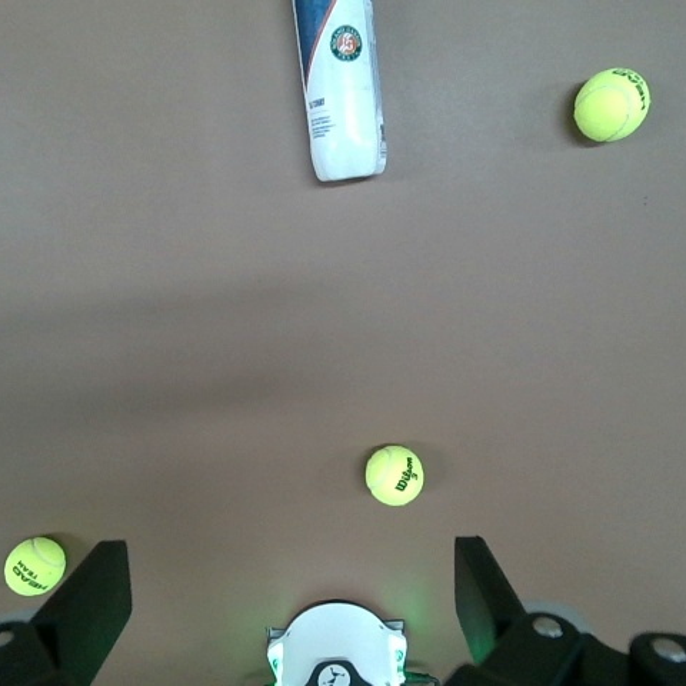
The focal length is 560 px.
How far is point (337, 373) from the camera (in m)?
0.655
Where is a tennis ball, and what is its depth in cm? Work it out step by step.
Pixel: (613, 100)
Edge pixels: (612, 69), (612, 140)
Apparent size = 140 - 69 = 71 px
Physical size: about 6.5 cm
Depth = focal length * physical size / apparent size = 560 * 6.5 / 71 = 51.3 cm
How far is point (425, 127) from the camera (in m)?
0.583
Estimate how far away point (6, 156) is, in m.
0.589
